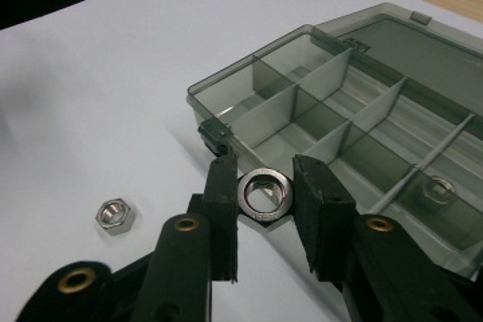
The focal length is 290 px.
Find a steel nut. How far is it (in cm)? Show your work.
Location: (116, 215)
Edges: (102, 204), (128, 229)
Apparent span = √((128 - 102)² + (229 - 204)²) = 36 px
True span ≈ 2.4 cm
Distance from the camera = focal length × true span / apparent span = 290 × 2.4 / 36 = 19.3 cm
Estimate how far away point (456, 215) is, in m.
0.163
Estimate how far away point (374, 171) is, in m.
0.196
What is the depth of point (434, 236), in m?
0.182
